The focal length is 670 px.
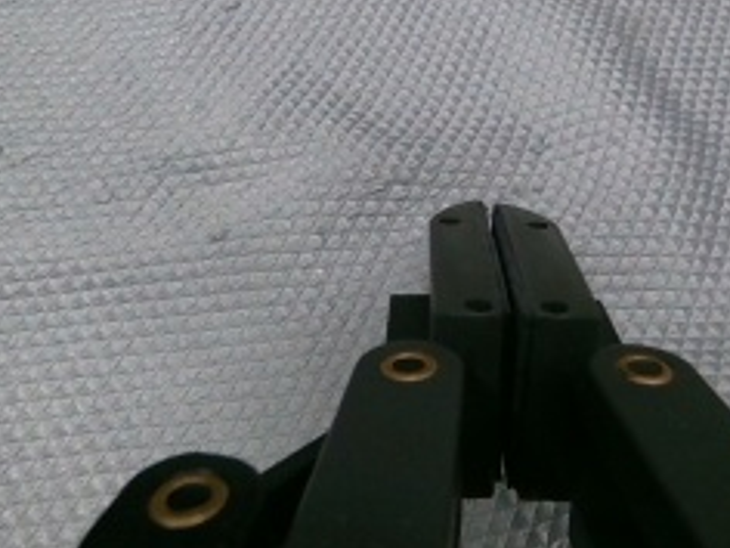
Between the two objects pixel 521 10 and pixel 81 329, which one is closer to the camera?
pixel 81 329

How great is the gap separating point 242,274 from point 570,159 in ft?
0.205

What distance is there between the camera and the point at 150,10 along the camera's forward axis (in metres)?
0.159

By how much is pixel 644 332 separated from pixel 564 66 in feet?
0.217

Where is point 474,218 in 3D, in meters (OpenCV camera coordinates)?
(0.017, -0.009, 0.102)

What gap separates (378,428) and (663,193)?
0.077 m

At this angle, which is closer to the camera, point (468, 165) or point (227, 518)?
point (227, 518)

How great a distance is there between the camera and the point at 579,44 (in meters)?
0.140

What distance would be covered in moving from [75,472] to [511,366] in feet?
0.206

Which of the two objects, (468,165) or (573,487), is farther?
(468,165)

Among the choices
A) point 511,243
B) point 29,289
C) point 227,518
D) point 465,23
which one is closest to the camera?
point 227,518

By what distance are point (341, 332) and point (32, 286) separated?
0.051m

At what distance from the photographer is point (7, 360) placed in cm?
10.7

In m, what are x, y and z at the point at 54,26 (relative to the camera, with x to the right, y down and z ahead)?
(-0.070, -0.056, 0.156)

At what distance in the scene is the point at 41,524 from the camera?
0.096 meters

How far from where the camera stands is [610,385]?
66 mm

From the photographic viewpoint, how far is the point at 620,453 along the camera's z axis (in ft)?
0.202

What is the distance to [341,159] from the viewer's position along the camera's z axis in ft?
0.417

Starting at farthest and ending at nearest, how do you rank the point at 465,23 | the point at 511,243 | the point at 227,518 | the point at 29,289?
1. the point at 465,23
2. the point at 29,289
3. the point at 511,243
4. the point at 227,518

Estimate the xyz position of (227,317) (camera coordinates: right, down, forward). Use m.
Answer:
(-0.021, 0.007, 0.109)

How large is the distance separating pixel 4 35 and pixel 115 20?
0.078 ft

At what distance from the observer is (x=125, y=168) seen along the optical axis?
0.424ft

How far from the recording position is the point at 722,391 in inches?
3.54
